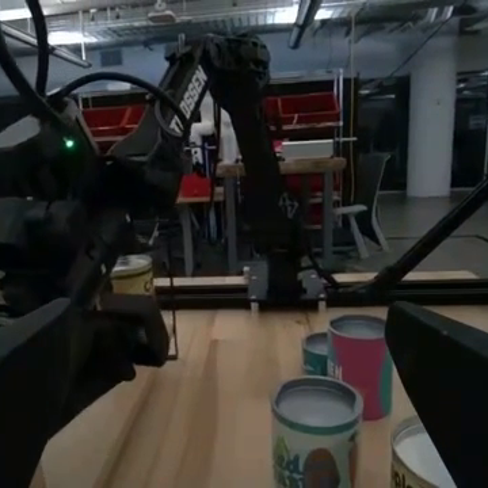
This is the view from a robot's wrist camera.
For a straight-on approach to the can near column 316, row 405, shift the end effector 7.0 cm to the right and 15.6 cm down.
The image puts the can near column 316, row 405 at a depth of 31.1 cm.
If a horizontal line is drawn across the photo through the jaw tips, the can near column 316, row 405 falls below it.
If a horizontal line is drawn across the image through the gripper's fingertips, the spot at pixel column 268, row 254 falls above it.
